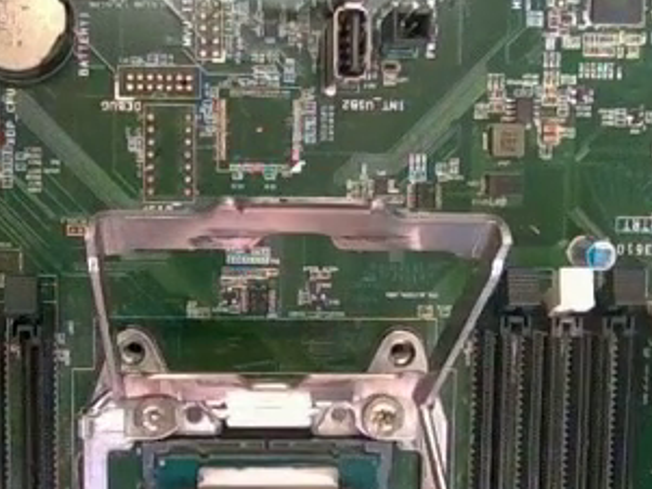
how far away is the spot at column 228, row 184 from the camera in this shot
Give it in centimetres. 17.9 centimetres.
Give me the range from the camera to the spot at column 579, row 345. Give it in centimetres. 18.6 centimetres.
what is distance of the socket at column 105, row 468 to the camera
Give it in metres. 0.174 metres.
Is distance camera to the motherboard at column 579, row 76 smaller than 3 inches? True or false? False.
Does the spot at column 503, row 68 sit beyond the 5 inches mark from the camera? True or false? True.
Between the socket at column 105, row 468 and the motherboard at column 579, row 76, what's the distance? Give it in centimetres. 12.9 centimetres.
